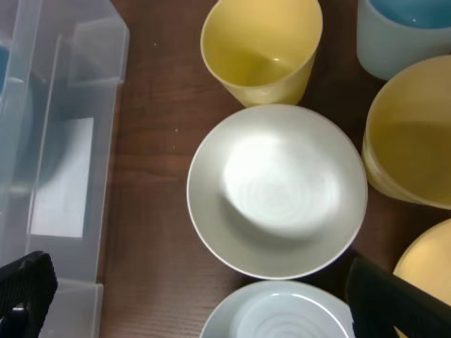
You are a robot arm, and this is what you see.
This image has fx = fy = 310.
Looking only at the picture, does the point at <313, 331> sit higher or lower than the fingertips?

Lower

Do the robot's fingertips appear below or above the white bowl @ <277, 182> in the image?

Below

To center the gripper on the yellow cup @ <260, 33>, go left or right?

Right

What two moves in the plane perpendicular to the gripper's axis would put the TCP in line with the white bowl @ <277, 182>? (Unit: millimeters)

Right 65 mm, down 42 mm

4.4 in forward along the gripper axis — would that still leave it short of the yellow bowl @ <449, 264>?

Nope

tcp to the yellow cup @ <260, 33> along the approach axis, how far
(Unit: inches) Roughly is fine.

7 in

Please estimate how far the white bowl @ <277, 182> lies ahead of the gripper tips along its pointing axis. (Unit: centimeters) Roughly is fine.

15 cm

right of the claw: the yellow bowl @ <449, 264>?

Yep

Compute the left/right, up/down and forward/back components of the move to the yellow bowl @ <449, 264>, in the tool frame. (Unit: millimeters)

Right 168 mm, down 70 mm, forward 86 mm

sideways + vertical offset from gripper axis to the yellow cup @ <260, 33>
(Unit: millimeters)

Right 49 mm, up 68 mm

